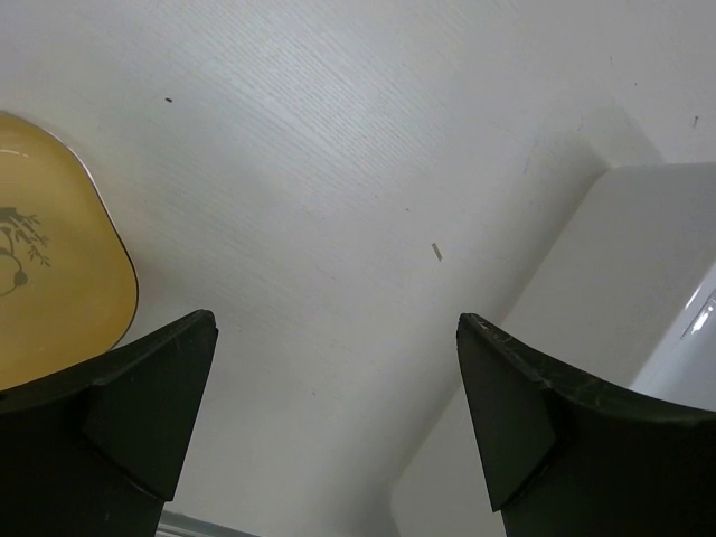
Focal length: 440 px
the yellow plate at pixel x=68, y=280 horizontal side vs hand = left
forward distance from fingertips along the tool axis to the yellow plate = 0.083 meters
